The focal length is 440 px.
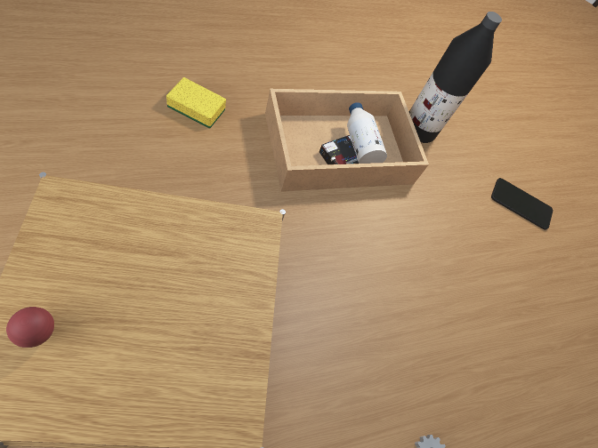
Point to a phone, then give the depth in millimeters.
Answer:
(522, 204), 996 millimeters

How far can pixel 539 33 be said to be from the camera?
1.364m

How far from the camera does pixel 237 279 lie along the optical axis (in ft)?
1.916

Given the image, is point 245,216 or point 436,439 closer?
point 245,216

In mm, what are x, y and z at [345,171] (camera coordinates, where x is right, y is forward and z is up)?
(92, 864, 103)

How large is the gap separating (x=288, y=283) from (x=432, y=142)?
0.508 meters

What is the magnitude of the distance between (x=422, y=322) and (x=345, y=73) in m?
0.628

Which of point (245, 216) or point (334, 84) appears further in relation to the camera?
point (334, 84)

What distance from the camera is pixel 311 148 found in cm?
95.0

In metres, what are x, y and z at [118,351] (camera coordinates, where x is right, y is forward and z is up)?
(-0.203, 0.516, -0.145)

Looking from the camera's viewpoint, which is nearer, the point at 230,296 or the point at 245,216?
the point at 230,296

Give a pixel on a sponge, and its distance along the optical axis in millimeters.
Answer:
[196, 102], 906 millimeters

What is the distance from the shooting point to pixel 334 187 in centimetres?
91.1

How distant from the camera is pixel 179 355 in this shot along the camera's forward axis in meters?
0.527

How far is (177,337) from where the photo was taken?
1.758 feet

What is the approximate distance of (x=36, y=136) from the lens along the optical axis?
0.837 metres

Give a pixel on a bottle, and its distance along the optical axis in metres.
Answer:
[454,77], 0.864 metres

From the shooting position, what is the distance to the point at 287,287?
2.608 ft

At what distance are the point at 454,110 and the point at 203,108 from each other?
52.9cm

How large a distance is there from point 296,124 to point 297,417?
23.28 inches
